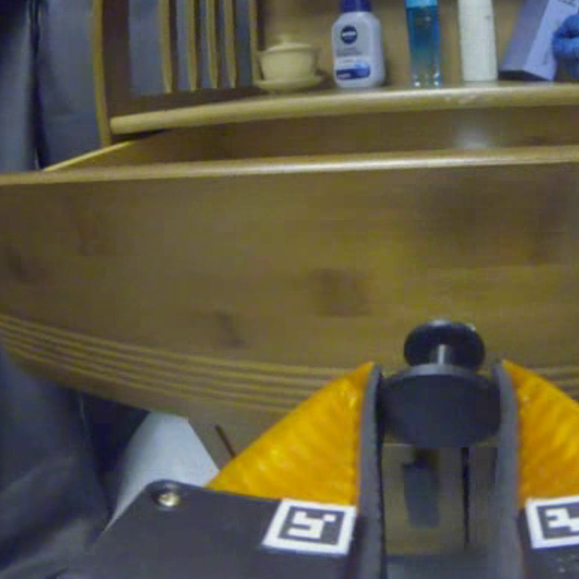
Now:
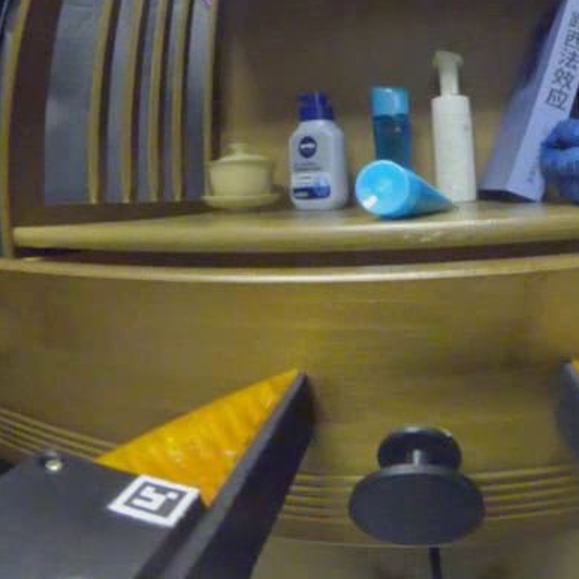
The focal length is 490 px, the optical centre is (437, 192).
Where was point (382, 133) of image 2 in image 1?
[414, 22]
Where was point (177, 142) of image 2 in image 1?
[230, 36]
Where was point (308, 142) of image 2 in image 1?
[349, 31]
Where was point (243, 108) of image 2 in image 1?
[285, 3]
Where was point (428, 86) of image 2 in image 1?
out of view
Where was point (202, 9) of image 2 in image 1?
out of view
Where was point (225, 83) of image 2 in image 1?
out of view
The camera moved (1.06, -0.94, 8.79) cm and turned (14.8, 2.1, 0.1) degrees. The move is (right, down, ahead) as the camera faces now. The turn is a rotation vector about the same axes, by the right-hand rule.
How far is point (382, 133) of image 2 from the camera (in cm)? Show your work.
Match in image 1: (414, 22)
Lens distortion: too large to triangulate
Estimated depth ~ 53.4 cm
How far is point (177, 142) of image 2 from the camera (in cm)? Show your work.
Match in image 1: (230, 36)
Lens distortion: too large to triangulate
Estimated depth ~ 49.7 cm
